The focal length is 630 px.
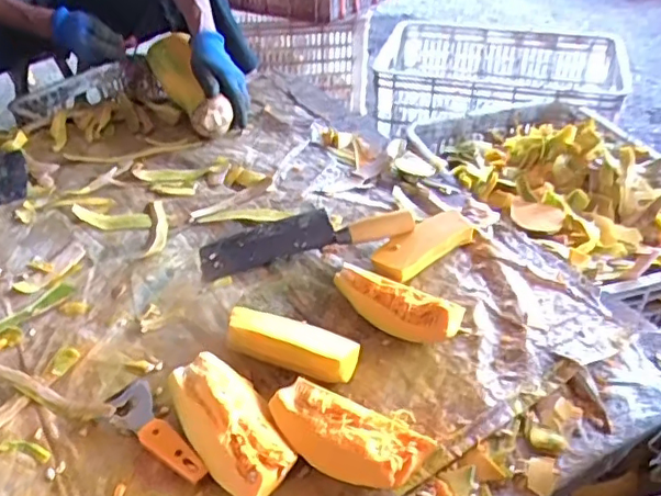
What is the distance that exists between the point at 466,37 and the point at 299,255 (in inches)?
35.30

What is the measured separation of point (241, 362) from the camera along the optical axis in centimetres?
67.3

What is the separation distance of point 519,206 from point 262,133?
443mm

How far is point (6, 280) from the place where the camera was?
779 mm

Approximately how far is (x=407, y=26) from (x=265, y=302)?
101.0cm

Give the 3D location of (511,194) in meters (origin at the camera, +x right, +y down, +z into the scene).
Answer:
(0.278, -0.082, 0.973)

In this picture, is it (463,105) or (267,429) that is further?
(463,105)

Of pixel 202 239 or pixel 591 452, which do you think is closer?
pixel 591 452

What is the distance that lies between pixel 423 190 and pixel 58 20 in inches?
29.51

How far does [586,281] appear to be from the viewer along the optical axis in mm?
769

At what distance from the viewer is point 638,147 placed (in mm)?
1015

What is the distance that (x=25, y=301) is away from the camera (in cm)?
74.7

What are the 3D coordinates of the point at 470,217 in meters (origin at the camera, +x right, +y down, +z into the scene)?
(0.193, -0.042, 0.869)

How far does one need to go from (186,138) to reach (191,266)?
1.056 feet

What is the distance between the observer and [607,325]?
688 millimetres

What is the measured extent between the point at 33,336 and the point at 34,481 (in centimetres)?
18.8

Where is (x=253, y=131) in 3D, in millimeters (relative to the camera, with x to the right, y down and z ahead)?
(-132, -200, 1079)

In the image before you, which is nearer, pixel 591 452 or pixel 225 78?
pixel 591 452

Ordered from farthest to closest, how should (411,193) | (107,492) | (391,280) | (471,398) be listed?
1. (411,193)
2. (391,280)
3. (471,398)
4. (107,492)

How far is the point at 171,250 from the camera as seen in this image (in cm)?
81.9

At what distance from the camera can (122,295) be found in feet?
2.454

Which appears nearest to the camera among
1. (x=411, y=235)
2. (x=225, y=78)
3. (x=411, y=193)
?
(x=411, y=235)

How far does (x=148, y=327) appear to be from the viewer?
27.97 inches
